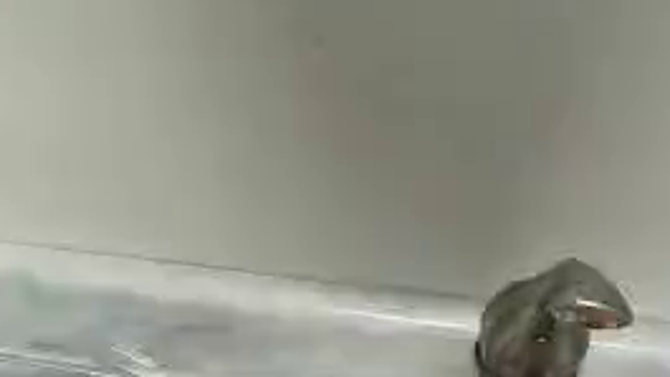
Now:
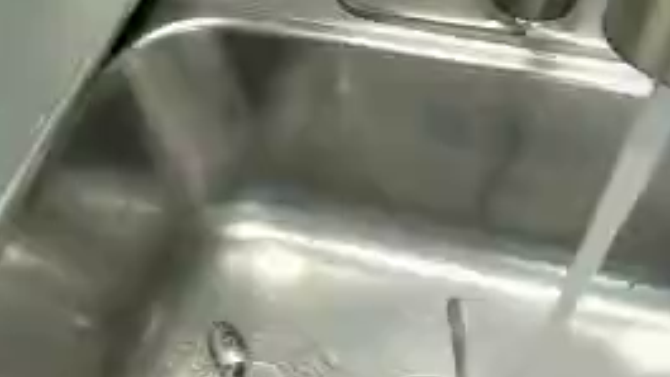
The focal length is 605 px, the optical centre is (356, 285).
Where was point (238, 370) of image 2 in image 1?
out of view
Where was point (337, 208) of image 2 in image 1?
out of view
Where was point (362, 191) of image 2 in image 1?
out of view
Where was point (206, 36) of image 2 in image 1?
out of view
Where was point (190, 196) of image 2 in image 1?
out of view
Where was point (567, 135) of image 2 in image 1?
out of view
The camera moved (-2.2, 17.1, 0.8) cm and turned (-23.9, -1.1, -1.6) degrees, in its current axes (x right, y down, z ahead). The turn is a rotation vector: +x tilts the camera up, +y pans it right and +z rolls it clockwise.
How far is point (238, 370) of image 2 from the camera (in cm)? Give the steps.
Same point in image 1: out of view, so can't triangulate
Depth by eye: about 52.4 cm
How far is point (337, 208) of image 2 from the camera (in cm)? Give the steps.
Same point in image 1: out of view, so can't triangulate
Depth by eye: about 53.7 cm
